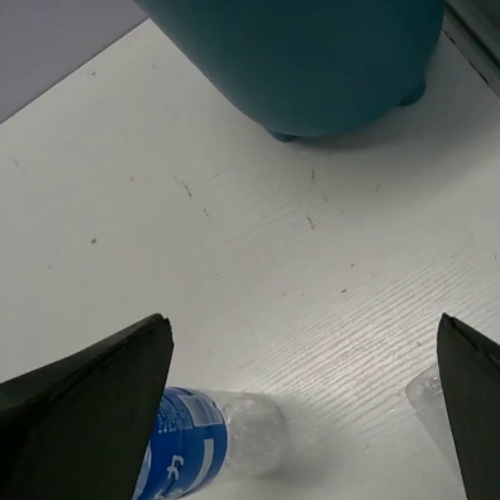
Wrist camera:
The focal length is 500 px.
Relative to the blue-labelled bottle at <191, 443>, which way is the bin at <298, 39> in the photo: right or left?
=> right
To get the bin at <298, 39> onto the blue-labelled bottle at <191, 443>, is the required image direction down or up?
=> down
